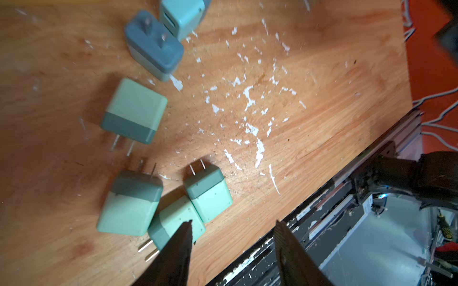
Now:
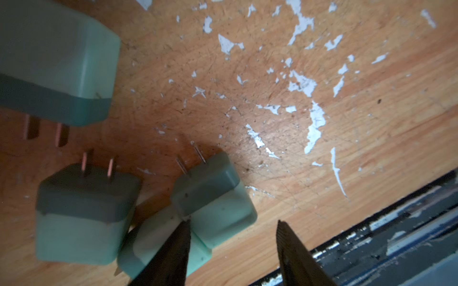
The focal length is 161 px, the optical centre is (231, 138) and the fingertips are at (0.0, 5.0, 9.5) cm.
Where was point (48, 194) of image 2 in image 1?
[121, 182]
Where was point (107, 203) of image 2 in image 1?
[154, 188]
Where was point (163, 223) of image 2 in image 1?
[180, 206]
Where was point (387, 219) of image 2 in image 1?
[305, 212]
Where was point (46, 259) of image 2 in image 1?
[104, 231]
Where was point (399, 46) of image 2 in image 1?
[293, 114]
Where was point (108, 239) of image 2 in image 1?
[148, 214]
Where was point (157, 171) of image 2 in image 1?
[171, 177]
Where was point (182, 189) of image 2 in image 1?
[193, 182]
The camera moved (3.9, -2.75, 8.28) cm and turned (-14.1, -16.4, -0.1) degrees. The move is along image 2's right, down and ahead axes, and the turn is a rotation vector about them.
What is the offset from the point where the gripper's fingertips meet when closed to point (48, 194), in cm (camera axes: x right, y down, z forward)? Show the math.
In image 1: (121, 182)
Lens distortion: small
Without the rotation = (121, 182) rotated by (14.1, 16.4, 0.1) degrees = (181, 138)
Parallax in x = 181 − 48 = 133 px
Pixels from centre = 181 − 231 = -50 px
Depth = (focal length × move right − pixels from centre × move ahead) ÷ parallax = (161 × 3.9 − (-50) × 8.28) ÷ 133 = (627.9 − (-414)) ÷ 133 = 1041.9 ÷ 133 = 7.8 cm
Right of the camera = (x − centre x) × depth ÷ focal length = (48 − 231) × 7.8 ÷ 161 = -8.9 cm
Down from the camera = (y − centre y) × depth ÷ focal length = (194 − 138) × 7.8 ÷ 161 = 2.7 cm
From the fingertips = (right, down, depth) − fingertips = (-8.9, 2.7, 7.8) − (0.0, 5.0, 9.5) = (-8.9, -2.3, -1.7) cm
Between the fingers? no
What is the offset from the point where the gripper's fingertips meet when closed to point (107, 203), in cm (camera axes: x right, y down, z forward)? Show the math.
In image 1: (154, 188)
Lens distortion: small
Without the rotation = (154, 188) rotated by (14.1, 16.4, 0.1) degrees = (207, 144)
Parallax in x = 207 − 107 = 100 px
Pixels from centre = 207 − 231 = -24 px
Depth = (focal length × move right − pixels from centre × move ahead) ÷ parallax = (161 × 3.9 − (-24) × 8.28) ÷ 100 = (627.9 − (-198.72)) ÷ 100 = 826.62 ÷ 100 = 8.3 cm
Right of the camera ≈ -6.4 cm
Down from the camera ≈ 3.1 cm
From the fingertips = (right, down, depth) − fingertips = (-6.4, 3.1, 8.3) − (0.0, 5.0, 9.5) = (-6.4, -1.9, -1.2) cm
Between the fingers? no
